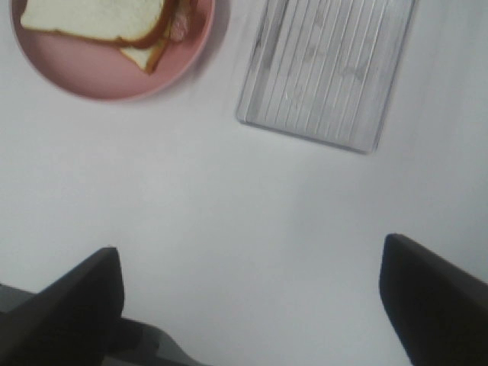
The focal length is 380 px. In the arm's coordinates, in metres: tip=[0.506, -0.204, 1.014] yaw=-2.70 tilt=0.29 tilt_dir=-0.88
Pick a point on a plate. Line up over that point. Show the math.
Plate: pixel (90, 70)
Where the gripper would land: (256, 177)
Error right in the image ≈ -0.176 m
Error up in the image ≈ 0.108 m
Image right, in the arm's axes = (cos(yaw), sin(yaw)) = (cos(-2.70), sin(-2.70)) = (-0.904, -0.427)
Image up, in the arm's axes = (-sin(yaw), cos(yaw)) = (0.427, -0.904)
Move = error right × image right + error up × image up = -0.176 × (-0.904, -0.427) + 0.108 × (0.427, -0.904) = (0.205, -0.022) m
New position = tip + move = (0.506, -0.204) + (0.205, -0.022) = (0.711, -0.226) m
Distance to move = √(0.205² + (-0.022)²) = 0.206 m
Already lined up (within 0.02 m)? 0.206 ≥ 0.02, so no
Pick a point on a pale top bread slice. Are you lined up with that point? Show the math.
Pale top bread slice: pixel (134, 23)
Where the gripper would land: (256, 177)
Error right in the image ≈ -0.113 m
Error up in the image ≈ 0.143 m
Image right, in the arm's axes = (cos(yaw), sin(yaw)) = (cos(-2.70), sin(-2.70)) = (-0.904, -0.427)
Image up, in the arm's axes = (-sin(yaw), cos(yaw)) = (0.427, -0.904)
Move = error right × image right + error up × image up = -0.113 × (-0.904, -0.427) + 0.143 × (0.427, -0.904) = (0.163, -0.081) m
New position = tip + move = (0.506, -0.204) + (0.163, -0.081) = (0.669, -0.285) m
Distance to move = √(0.163² + (-0.081)²) = 0.182 m
Lined up (within 0.02 m)? 0.182 ≥ 0.02, so no
